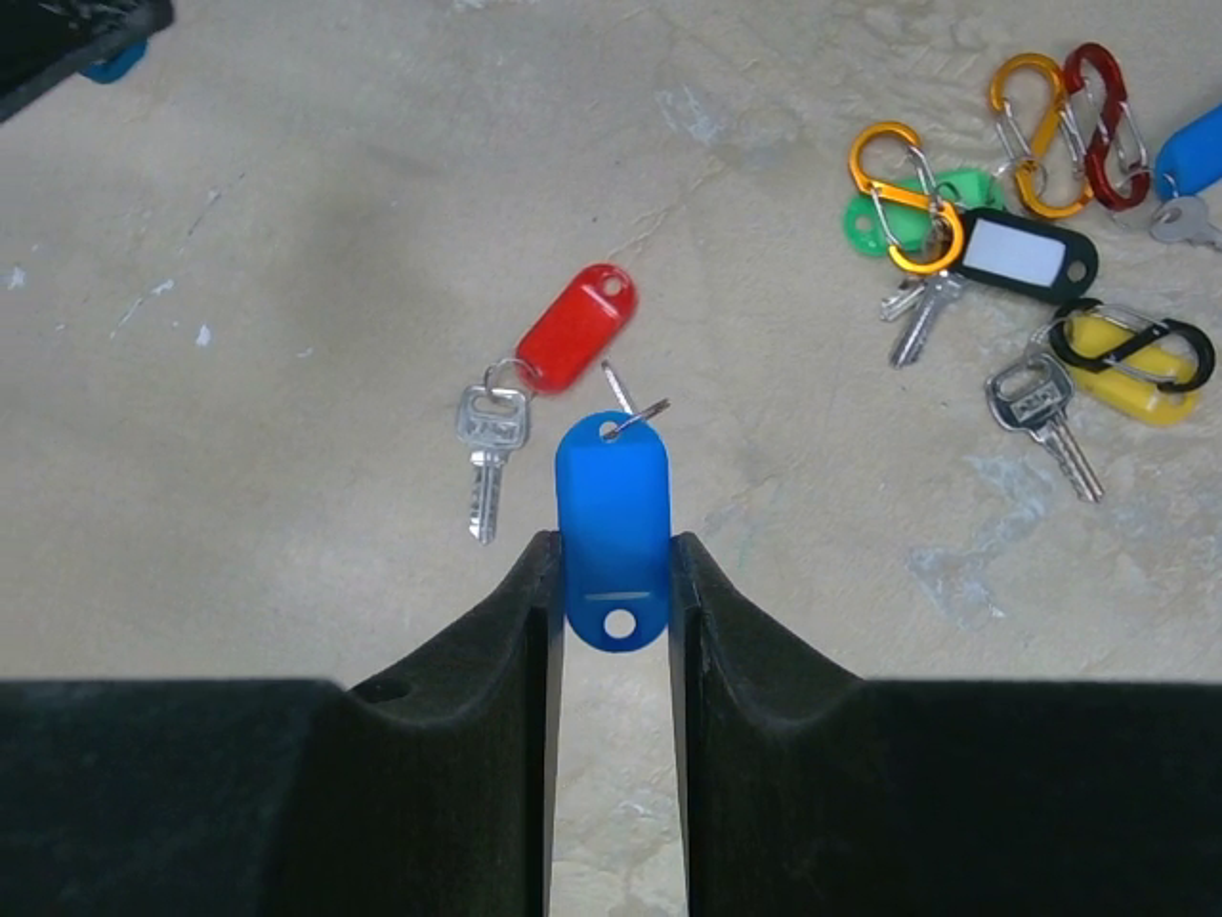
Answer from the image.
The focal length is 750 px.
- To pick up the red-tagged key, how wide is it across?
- 2.3 centimetres
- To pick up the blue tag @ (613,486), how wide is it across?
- 2.1 centimetres
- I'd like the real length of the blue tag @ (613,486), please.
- 4.7 centimetres
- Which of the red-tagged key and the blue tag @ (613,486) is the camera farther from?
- the red-tagged key
